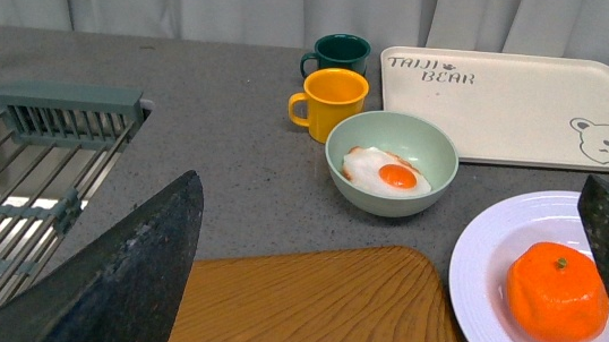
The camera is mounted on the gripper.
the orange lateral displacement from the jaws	Right: 5.8in
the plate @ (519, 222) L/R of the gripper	Right
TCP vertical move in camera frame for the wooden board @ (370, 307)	Down
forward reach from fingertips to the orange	5.6in
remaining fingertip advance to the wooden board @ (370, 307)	6.1in
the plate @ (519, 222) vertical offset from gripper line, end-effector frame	Down: 9.6in
